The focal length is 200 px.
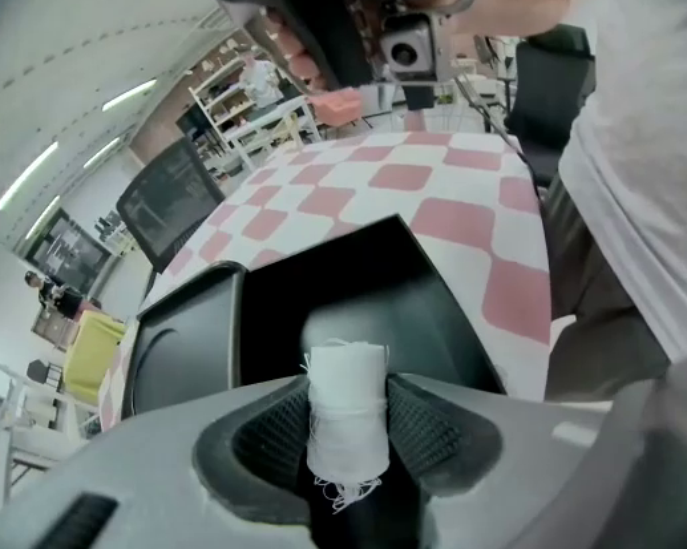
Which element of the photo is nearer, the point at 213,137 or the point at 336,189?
the point at 336,189

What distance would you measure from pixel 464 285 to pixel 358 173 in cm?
25.3

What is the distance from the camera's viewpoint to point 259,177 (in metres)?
0.47

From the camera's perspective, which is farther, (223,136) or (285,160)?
(223,136)

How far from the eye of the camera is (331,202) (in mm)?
294

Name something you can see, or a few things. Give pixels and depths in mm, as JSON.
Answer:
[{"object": "open black drawer", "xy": [320, 274], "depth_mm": 175}]

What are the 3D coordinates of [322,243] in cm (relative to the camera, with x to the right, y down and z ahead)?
(-1.7, -2.4, 15.5)

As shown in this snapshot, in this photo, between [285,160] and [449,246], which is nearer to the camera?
[449,246]

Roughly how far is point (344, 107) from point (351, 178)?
2.81m

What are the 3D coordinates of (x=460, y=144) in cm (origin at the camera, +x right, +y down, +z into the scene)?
(19.9, -22.5, 28.1)

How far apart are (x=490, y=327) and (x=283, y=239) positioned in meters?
0.27

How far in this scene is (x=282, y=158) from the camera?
19.65 inches

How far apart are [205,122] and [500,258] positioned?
5941 mm

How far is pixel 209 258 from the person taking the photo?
334 millimetres

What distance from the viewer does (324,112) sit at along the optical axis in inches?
89.72

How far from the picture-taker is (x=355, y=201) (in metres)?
0.28

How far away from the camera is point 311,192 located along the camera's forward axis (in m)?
0.33

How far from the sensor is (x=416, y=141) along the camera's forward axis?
324mm
